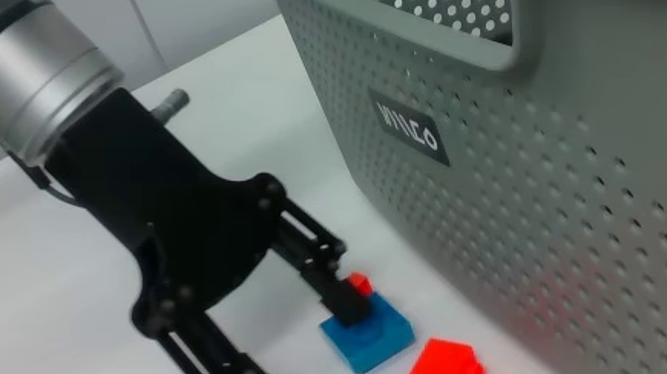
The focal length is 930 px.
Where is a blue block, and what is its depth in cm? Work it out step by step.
Pixel: (367, 342)
Edge pixels: (338, 351), (400, 314)
Apparent span = √((400 − 338)² + (351 − 314)²) = 72 px
True span ≈ 3.0 cm
Depth = focal length × true span / apparent span = 930 × 3.0 / 72 = 38.8 cm
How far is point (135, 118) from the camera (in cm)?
37.6
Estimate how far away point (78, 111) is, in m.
0.368
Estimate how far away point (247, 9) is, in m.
0.809
